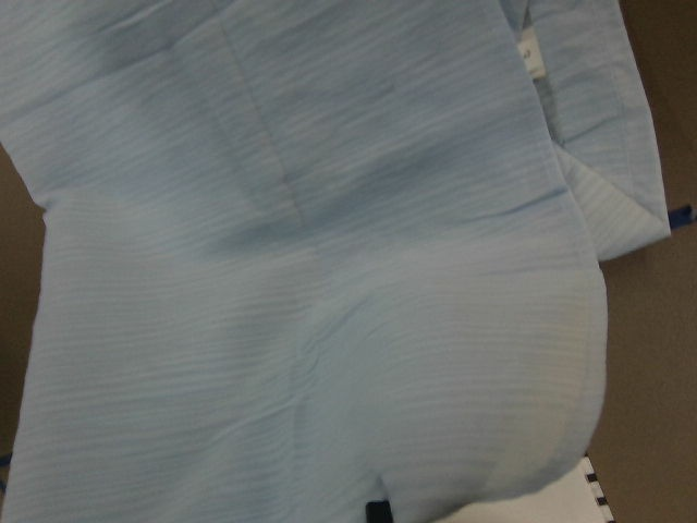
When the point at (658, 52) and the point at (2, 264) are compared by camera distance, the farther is the point at (2, 264).
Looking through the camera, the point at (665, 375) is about 29 centimeters away.
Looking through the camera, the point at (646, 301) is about 28 centimeters away.
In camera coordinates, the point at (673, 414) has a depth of 29 centimeters.
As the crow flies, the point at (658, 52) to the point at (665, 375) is 18 centimeters.
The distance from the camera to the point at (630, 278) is 28 centimeters.
